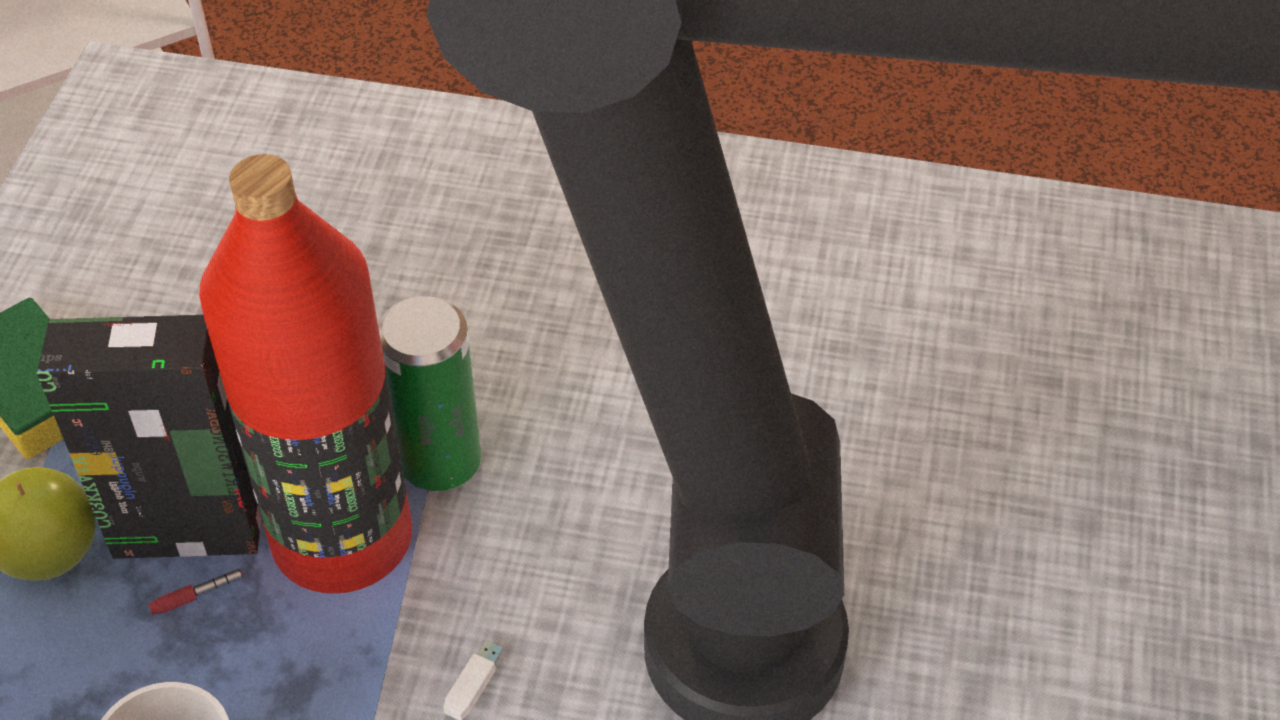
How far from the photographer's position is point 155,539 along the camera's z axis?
1087 mm

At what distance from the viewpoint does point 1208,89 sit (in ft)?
7.424

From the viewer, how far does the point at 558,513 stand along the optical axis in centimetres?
112.5

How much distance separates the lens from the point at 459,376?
1057 millimetres

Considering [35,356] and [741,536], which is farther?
[35,356]

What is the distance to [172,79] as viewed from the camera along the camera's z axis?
1.382 meters

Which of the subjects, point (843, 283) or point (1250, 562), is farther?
point (843, 283)

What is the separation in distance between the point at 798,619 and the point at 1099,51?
14.89 inches

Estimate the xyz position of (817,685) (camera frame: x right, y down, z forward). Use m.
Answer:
(0.100, 0.183, 1.010)

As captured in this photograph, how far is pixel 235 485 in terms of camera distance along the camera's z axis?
1.047 metres

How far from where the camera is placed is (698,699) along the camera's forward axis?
3.298ft

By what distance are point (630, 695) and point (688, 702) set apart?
0.047m

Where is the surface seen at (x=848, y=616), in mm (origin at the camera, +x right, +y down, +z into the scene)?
(125, 154, 1078)

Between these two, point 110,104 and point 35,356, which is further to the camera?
point 110,104

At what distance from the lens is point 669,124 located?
70.4 centimetres

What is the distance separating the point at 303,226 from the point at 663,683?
335mm

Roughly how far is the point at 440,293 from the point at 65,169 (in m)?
0.309
